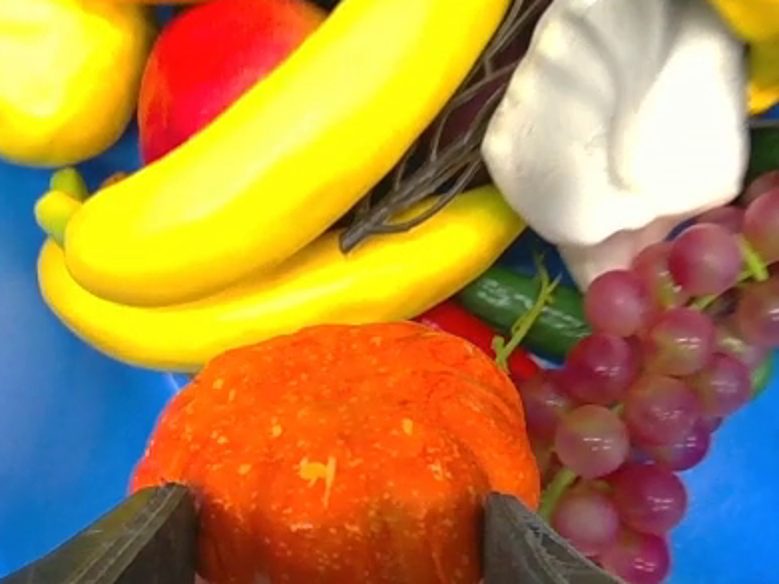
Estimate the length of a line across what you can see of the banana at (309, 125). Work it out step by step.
Physical size ≈ 3.6 cm
Endpoints: (267, 75), (367, 192)
Apparent size = √((367 − 267)² + (192 − 75)²) = 154 px
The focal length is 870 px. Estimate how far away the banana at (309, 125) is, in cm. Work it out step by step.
Depth = focal length × physical size / apparent size = 870 × 3.6 / 154 = 20.3 cm
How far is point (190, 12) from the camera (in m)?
0.242
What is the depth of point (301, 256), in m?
0.240
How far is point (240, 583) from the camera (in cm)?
14.1
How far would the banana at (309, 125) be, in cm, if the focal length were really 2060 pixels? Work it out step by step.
Depth = focal length × physical size / apparent size = 2060 × 3.6 / 154 = 48.2 cm
